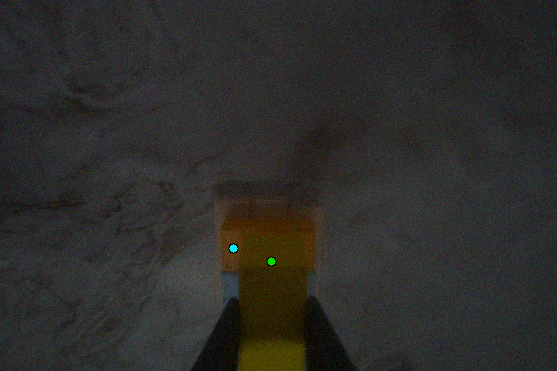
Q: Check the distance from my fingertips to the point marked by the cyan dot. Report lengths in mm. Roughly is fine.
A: 46 mm
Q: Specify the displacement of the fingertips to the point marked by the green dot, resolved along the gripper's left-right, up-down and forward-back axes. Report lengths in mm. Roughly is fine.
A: right: 1 mm, up: 24 mm and forward: 3 mm
